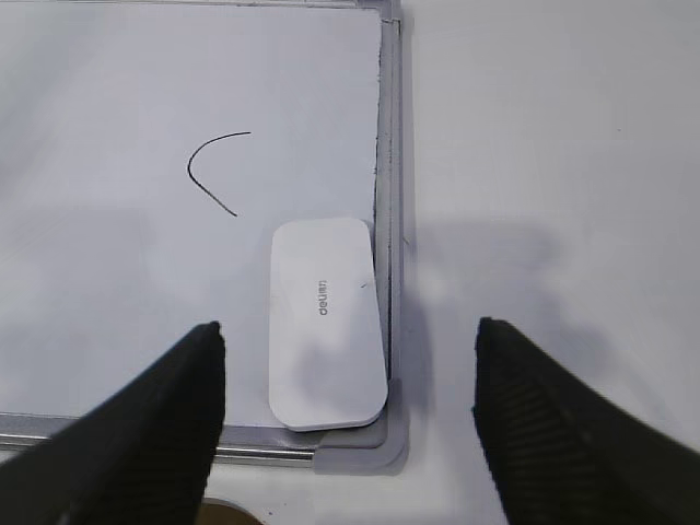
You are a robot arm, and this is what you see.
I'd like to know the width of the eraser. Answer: 6.2 cm
